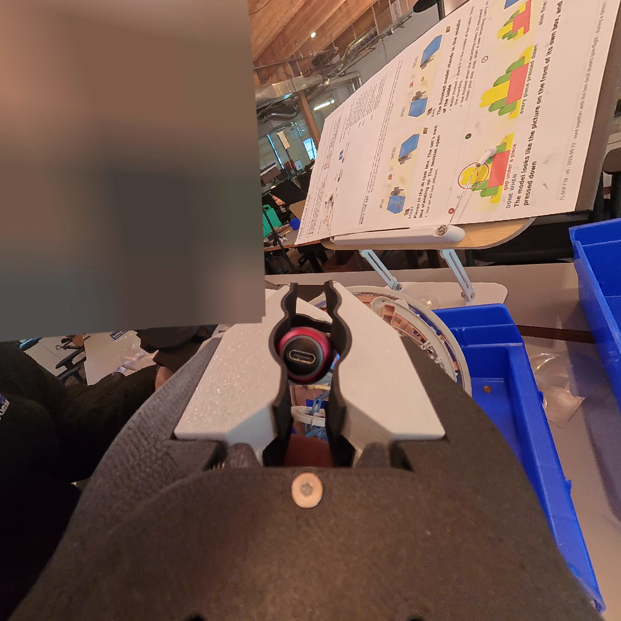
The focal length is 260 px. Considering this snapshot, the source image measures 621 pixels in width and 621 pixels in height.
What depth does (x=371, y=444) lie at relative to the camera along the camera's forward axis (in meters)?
0.060

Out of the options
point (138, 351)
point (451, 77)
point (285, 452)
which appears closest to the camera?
point (285, 452)

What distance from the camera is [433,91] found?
0.335 meters

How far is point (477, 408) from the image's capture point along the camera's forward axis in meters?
0.070

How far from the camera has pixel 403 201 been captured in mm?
343

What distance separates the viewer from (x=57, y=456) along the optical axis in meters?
0.275

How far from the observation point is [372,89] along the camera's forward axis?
43.9 centimetres

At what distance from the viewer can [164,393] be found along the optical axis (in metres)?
0.073

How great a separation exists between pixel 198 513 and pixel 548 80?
400mm

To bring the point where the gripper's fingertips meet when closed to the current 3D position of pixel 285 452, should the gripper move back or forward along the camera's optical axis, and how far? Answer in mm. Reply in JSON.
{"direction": "forward", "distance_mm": 110}

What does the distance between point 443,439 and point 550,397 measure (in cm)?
31.1

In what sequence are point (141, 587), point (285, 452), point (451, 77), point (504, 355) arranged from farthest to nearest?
point (451, 77) → point (504, 355) → point (285, 452) → point (141, 587)

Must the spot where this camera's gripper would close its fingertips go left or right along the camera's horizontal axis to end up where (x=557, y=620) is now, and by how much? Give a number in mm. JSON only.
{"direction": "right", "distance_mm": 34}

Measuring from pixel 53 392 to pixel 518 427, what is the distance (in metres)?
0.497

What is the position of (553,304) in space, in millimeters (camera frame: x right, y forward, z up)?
(339, 363, 8)

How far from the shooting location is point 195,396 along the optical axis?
7.2cm

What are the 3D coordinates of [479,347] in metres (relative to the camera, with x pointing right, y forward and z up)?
(0.193, 0.298, -0.042)

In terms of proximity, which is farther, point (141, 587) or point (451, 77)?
point (451, 77)

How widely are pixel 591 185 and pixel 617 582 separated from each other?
28.5 centimetres

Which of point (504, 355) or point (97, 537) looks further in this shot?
point (504, 355)

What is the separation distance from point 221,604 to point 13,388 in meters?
0.354

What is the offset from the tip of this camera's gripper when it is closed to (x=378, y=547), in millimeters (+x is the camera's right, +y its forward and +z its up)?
(11, -110, -54)

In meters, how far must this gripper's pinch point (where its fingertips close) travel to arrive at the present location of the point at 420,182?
0.269

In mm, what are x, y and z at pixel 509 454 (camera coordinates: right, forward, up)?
(46, 60, -33)

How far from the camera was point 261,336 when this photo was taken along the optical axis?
0.306 ft

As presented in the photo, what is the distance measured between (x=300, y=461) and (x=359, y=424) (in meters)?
0.224

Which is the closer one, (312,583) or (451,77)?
(312,583)
